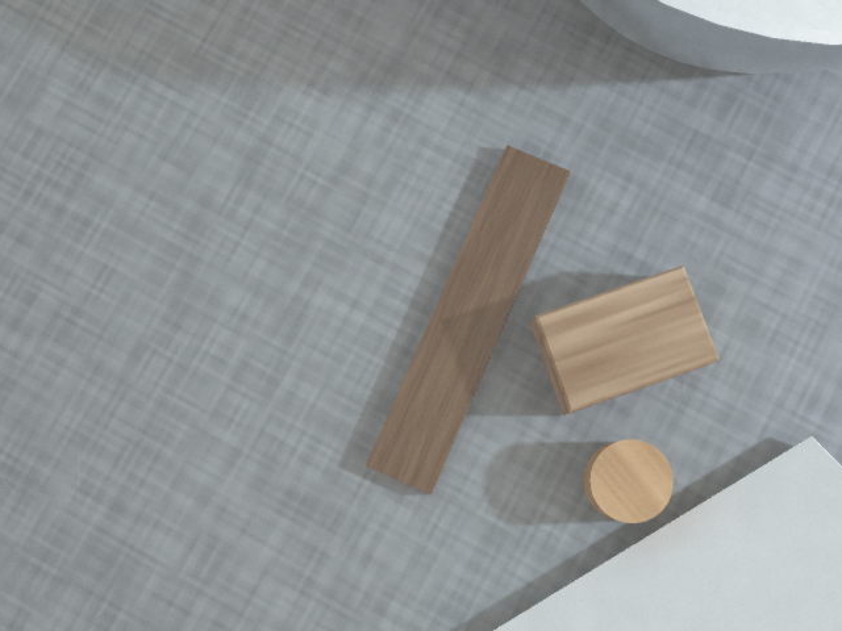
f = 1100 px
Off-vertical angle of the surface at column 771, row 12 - 90°
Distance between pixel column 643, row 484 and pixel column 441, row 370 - 8.6 cm
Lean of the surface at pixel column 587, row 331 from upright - 90°
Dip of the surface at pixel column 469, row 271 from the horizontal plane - 0°
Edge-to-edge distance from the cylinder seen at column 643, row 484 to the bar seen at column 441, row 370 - 4.9 cm
